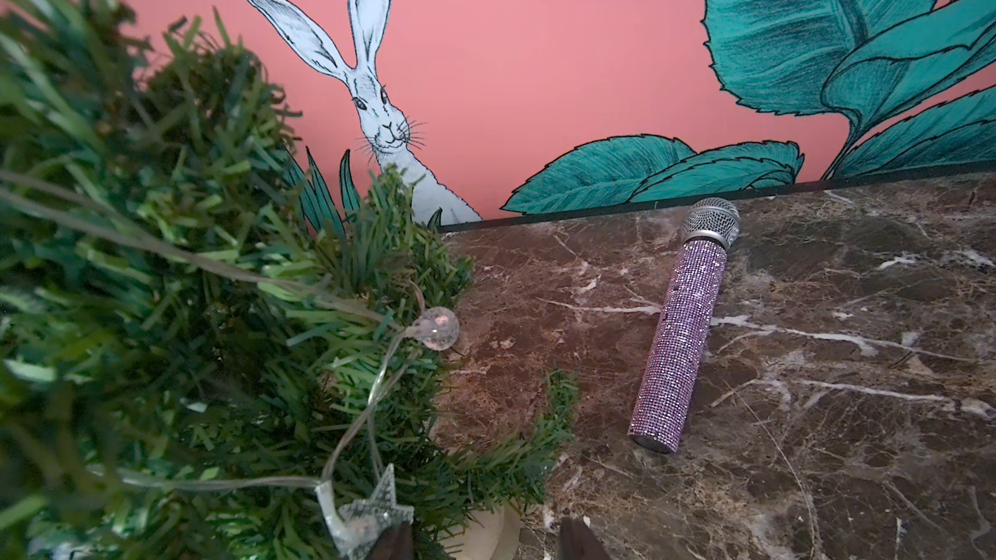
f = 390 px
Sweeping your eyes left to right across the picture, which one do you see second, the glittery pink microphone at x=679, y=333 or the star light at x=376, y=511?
The glittery pink microphone

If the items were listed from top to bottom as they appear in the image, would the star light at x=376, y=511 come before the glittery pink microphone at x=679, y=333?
No

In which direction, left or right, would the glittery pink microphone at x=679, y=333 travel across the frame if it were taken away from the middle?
Right

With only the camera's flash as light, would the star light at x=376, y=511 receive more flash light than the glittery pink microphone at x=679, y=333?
Yes

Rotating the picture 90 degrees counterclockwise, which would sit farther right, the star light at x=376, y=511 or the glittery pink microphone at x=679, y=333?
The star light

